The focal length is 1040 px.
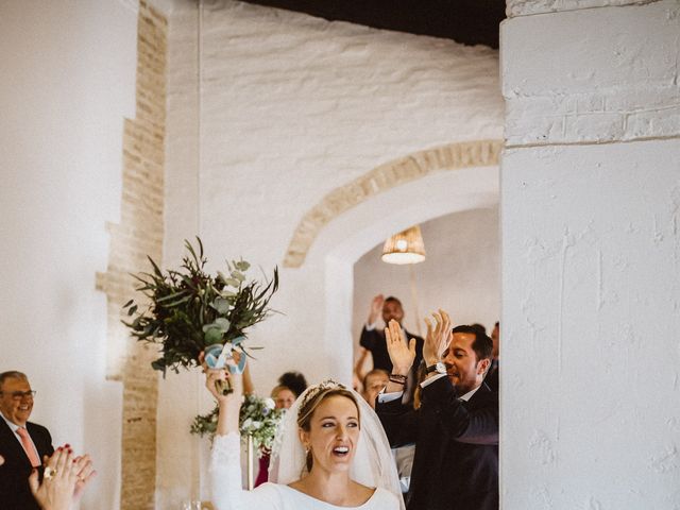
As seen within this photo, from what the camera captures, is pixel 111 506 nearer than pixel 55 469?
No

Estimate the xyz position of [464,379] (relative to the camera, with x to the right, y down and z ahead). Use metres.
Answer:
(0.53, 0.53, 4.38)

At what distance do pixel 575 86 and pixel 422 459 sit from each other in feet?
6.65

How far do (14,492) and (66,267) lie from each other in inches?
70.3

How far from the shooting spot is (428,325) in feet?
12.4

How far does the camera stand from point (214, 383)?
301 cm

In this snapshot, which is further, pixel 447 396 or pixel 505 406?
pixel 447 396

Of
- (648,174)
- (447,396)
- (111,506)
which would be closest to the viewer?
(648,174)

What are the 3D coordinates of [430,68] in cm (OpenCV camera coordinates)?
(70, -143, 797)

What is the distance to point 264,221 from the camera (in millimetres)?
8086

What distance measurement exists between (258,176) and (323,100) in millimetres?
785

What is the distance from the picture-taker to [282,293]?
7.97 meters

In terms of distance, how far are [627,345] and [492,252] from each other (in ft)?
28.0

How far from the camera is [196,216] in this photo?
324 inches

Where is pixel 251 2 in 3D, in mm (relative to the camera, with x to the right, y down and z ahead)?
(-720, -2047, 8438)

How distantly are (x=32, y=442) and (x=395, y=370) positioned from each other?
313 centimetres

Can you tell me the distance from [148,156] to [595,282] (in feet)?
19.8

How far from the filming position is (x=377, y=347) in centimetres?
924

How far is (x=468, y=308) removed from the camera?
1107cm

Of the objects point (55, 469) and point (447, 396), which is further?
point (447, 396)

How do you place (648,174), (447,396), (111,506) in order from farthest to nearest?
(111,506)
(447,396)
(648,174)

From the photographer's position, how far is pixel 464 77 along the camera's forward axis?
25.9 feet

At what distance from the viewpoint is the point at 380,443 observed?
13.3 ft
